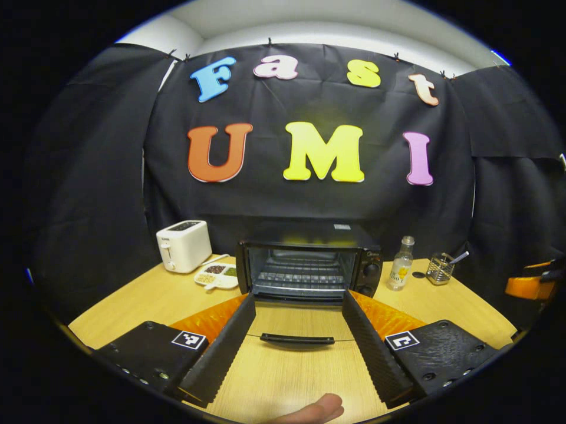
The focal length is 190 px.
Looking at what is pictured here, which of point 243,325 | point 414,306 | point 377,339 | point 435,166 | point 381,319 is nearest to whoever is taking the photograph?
point 377,339

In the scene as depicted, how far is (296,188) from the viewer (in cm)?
75.2

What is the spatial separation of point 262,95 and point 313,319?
0.957 metres

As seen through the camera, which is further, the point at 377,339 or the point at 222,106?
the point at 222,106

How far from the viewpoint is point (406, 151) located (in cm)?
65.8

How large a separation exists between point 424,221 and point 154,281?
111.4 cm

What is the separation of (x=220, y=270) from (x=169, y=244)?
0.193 m

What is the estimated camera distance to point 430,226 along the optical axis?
2.240 feet

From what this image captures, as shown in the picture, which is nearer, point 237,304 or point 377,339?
point 377,339

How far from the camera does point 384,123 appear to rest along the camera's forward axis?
2.243 ft

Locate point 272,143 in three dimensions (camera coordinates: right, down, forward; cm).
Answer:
(-5.1, -32.6, 74.2)

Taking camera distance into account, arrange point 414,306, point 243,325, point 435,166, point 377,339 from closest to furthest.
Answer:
point 377,339, point 243,325, point 414,306, point 435,166

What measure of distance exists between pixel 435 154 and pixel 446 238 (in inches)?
18.84

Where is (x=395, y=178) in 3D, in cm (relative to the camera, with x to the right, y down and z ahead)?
(46.7, -16.6, 67.9)

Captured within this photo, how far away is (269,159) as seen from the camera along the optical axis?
750 mm

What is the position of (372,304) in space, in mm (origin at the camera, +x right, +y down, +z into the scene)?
(63, 76, 108)

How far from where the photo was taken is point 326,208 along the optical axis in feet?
2.420

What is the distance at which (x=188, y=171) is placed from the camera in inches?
29.71

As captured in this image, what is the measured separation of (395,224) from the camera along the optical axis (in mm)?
711

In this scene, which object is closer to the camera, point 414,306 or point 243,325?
point 243,325

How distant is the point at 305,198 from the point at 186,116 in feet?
2.387

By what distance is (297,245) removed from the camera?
0.383 m

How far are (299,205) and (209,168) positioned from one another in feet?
1.397
